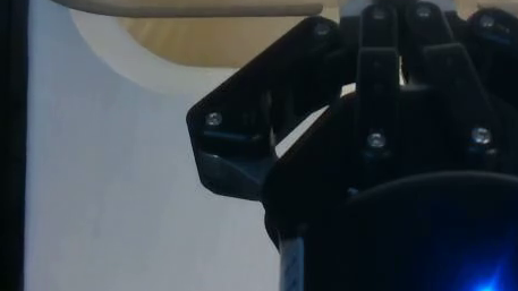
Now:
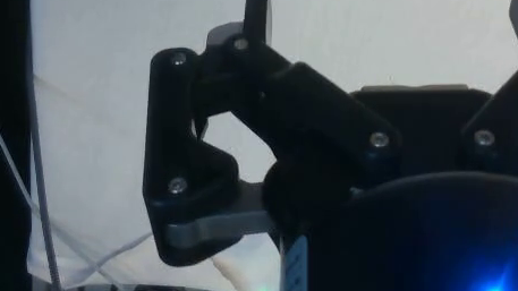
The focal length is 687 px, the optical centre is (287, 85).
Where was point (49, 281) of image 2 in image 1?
out of view
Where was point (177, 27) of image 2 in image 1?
out of view
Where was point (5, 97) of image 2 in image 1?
out of view
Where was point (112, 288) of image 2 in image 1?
out of view
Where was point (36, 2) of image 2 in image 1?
out of view
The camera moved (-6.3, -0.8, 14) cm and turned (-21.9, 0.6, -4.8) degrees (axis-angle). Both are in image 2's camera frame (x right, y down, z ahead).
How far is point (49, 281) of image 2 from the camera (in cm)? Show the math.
In image 1: out of view, so can't triangulate
Estimated depth ~ 85.7 cm
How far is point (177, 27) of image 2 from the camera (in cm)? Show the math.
In image 1: out of view, so can't triangulate
Estimated depth ~ 55.8 cm
